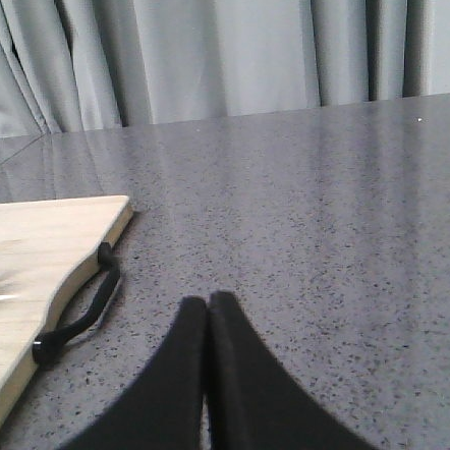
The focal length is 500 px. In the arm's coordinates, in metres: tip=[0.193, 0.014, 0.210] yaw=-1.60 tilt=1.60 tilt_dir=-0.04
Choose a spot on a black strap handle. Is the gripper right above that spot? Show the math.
Black strap handle: pixel (80, 307)
Going straight down, the gripper lands: below the picture
Error right in the picture ≈ -0.093 m
Error up in the picture ≈ 0.167 m
Picture right, in the arm's axes = (cos(yaw), sin(yaw)) = (cos(-1.60), sin(-1.60)) = (-0.029, -1.000)
Picture up, in the arm's axes = (-sin(yaw), cos(yaw)) = (1.000, -0.029)
Move = error right × picture right + error up × picture up = -0.093 × (-0.029, -1.000) + 0.167 × (1.000, -0.029) = (0.170, 0.088) m
New position = tip + move = (0.193, 0.014) + (0.170, 0.088) = (0.363, 0.102) m
Length of the move = √(0.170² + 0.088²) = 0.191 m
Lined up (within 0.02 m)? 0.191 ≥ 0.02, so no
